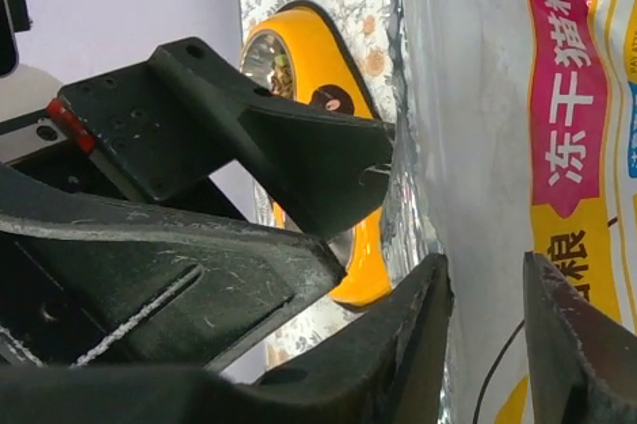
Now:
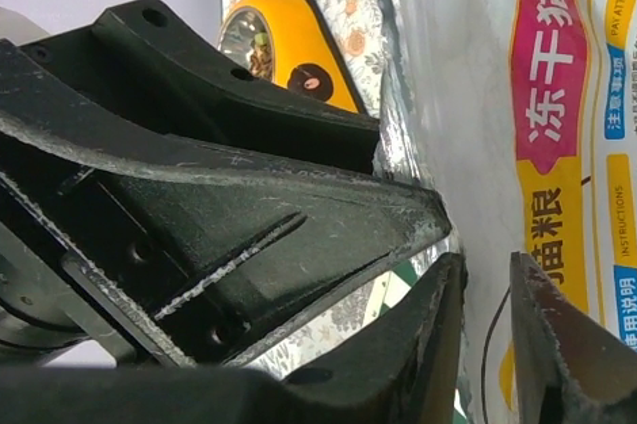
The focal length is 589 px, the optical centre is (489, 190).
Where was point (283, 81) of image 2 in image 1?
[306, 103]
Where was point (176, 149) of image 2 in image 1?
moved
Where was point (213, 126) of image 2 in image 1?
moved
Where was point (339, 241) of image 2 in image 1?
moved
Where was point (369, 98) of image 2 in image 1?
[389, 118]
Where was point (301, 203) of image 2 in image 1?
moved
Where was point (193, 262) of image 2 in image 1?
moved
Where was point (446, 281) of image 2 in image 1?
on the gripper
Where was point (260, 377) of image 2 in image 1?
on the gripper
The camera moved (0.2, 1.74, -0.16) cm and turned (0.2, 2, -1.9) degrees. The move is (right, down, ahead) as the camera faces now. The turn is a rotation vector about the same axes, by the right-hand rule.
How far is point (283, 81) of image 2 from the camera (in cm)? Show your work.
Same point in image 1: (306, 103)
Lens distortion: small
Corrected for the turn = (306, 103) rotated by (-0.2, -2, 1.9) degrees = (286, 98)
Disparity in y = 98 - 81 = 17 px
Pixels from centre = 98 - 190 = -92 px
Depth = (focal length * move down - pixels from centre * move ahead) / disparity = (589 * 1.74 - (-92) * (-0.16)) / 17 = (1024.86 - 14.72) / 17 = 1010.14 / 17 = 59.4 cm
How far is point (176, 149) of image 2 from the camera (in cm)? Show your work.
Same point in image 1: it moved, so can't triangulate
Depth by eye: about 14.0 cm
